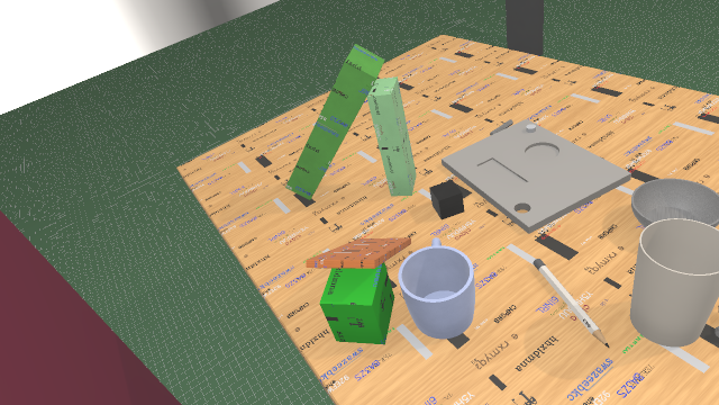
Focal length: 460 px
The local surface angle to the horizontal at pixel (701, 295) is 88 deg.
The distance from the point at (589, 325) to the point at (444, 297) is 6 inches.
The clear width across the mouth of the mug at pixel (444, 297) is 3 inches.
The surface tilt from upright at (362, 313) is 0 deg.
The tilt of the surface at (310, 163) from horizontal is 90 deg.
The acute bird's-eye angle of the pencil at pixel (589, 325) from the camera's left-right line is 75 deg.
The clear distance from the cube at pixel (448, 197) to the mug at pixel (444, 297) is 3 inches.
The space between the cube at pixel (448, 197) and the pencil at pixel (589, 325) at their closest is 5 inches.
